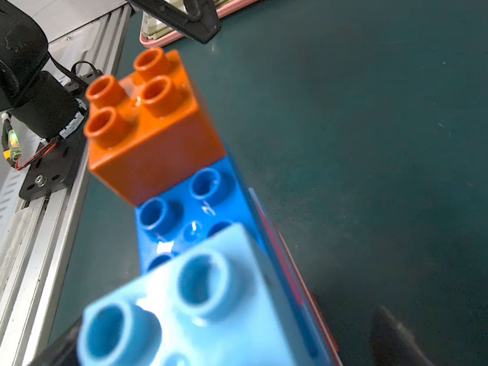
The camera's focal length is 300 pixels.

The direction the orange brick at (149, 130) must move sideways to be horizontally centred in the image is right.
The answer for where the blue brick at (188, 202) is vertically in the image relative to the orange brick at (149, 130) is down.
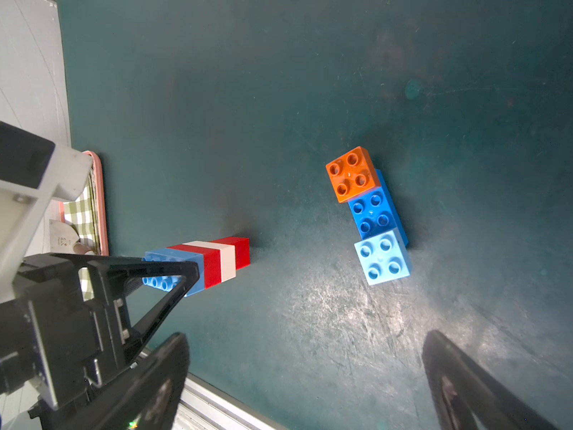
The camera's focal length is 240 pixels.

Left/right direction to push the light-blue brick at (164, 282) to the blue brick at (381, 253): right.
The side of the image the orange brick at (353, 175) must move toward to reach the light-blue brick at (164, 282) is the left.
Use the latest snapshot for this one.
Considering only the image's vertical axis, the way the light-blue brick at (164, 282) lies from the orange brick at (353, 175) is down.
